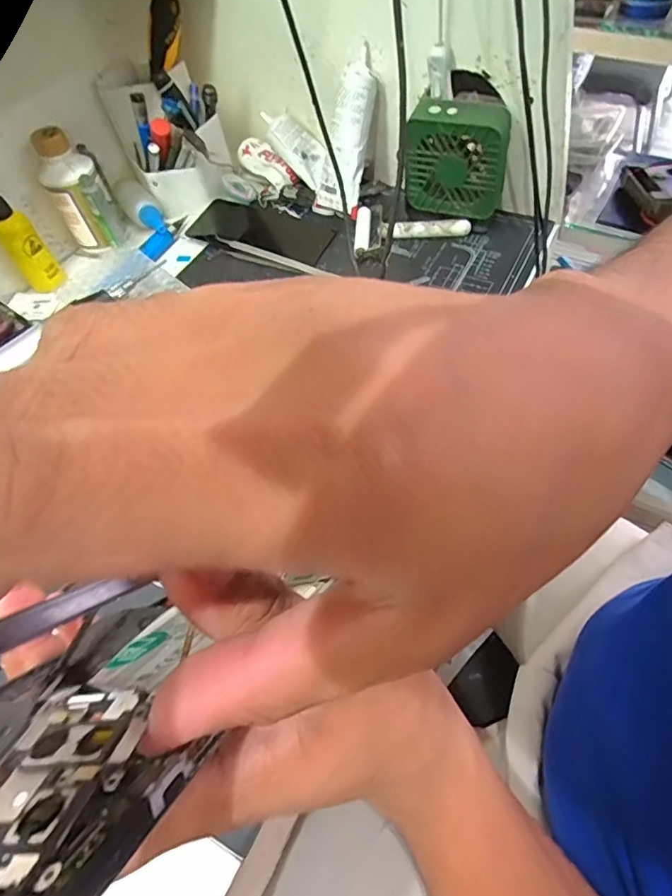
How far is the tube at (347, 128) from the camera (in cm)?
54.3
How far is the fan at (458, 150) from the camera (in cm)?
52.6
